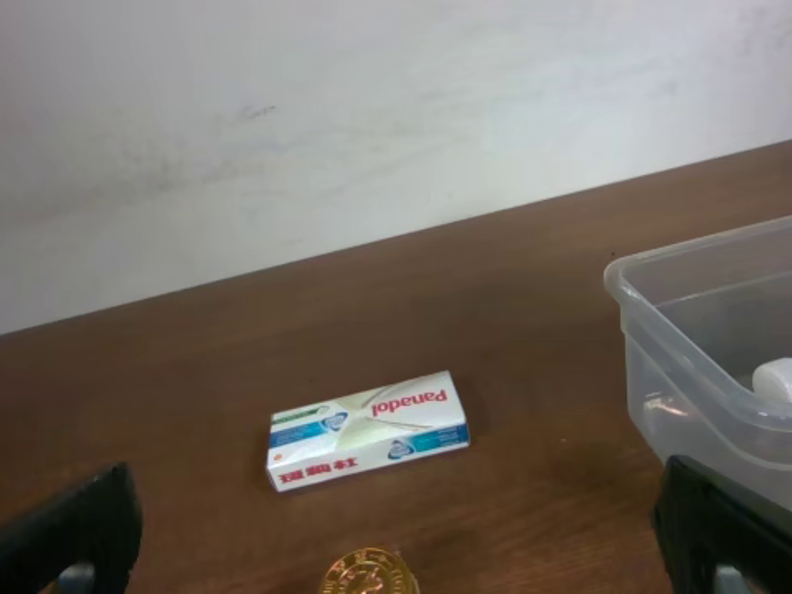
Could you work out how far sideways the hand has to go to line up with the white cap? right 8.1 inches
Which gripper-frame move puts the fingers right at the small gold-capped jar? left 0.4 inches / down 4.7 inches / forward 2.9 inches
What is the distance that the fingertips are from the box near 388,426? about 9.3 inches
How far ahead along the tool axis is the white cap from the TCP? about 6.5 inches
